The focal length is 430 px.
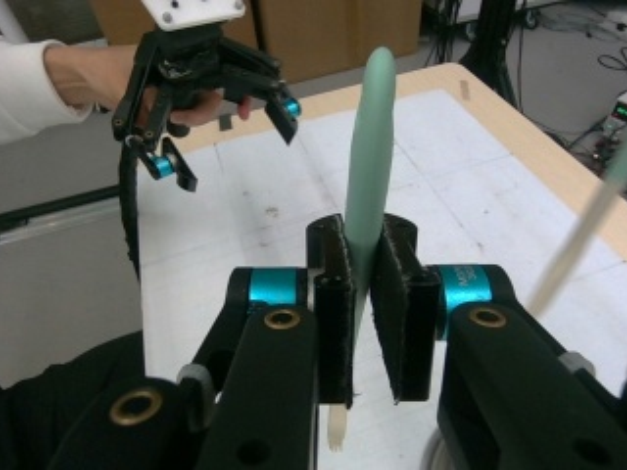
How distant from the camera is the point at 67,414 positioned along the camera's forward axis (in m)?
0.515

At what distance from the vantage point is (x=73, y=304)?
1.249m

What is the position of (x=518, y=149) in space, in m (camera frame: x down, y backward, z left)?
(-0.121, -0.600, -0.290)

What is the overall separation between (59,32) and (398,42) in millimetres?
1870

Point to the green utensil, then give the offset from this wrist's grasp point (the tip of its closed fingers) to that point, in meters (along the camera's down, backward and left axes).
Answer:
(369, 155), offset (-0.022, 0.026, -0.002)

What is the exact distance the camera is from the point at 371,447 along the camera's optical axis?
350 mm

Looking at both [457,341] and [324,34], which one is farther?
[324,34]

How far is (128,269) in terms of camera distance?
1.317 m

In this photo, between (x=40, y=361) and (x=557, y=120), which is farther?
(x=557, y=120)

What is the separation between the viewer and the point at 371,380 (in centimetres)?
38.7

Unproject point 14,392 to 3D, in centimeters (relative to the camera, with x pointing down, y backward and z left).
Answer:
(20.3, -54.5, 38.5)

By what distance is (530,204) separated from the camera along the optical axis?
20.19 inches

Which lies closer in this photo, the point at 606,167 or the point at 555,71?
the point at 606,167

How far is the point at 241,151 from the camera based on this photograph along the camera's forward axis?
2.076 ft

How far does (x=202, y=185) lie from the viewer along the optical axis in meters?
0.589

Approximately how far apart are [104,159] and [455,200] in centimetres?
156.2

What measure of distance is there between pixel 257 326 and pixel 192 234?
0.482 meters

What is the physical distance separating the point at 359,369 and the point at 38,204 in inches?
60.50
